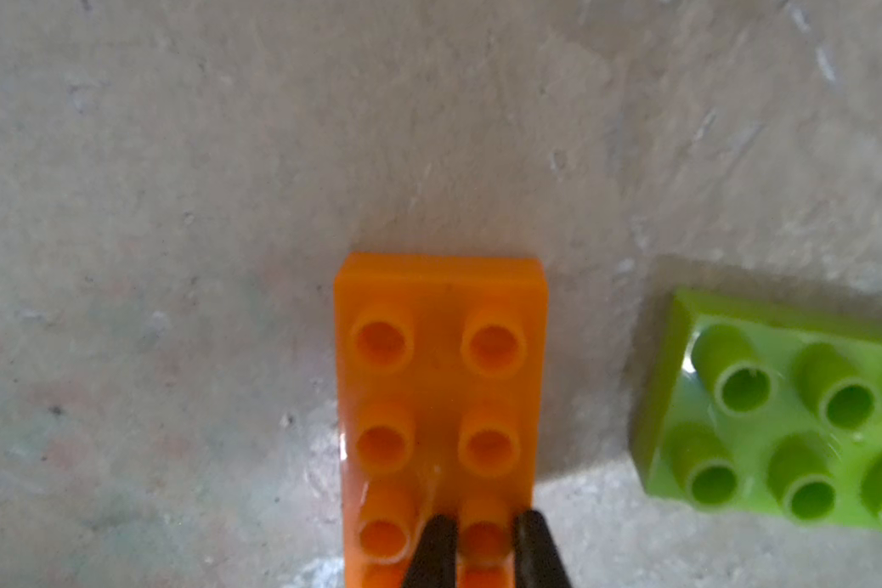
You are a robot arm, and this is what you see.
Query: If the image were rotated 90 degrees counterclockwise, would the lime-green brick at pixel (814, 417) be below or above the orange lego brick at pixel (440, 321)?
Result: above
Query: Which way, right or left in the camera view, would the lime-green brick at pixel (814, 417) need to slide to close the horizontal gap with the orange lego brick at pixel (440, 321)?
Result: left
